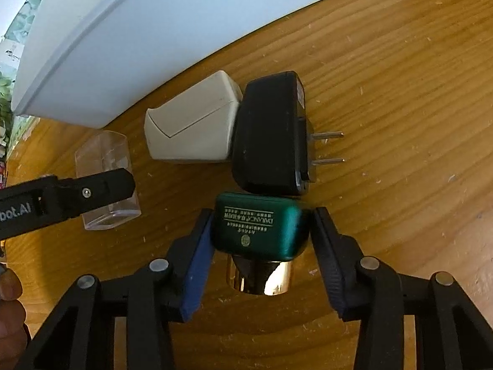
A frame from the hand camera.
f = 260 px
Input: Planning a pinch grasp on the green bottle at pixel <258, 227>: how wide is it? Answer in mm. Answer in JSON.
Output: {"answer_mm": 36}
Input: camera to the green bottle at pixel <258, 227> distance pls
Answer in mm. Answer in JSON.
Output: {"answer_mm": 92}
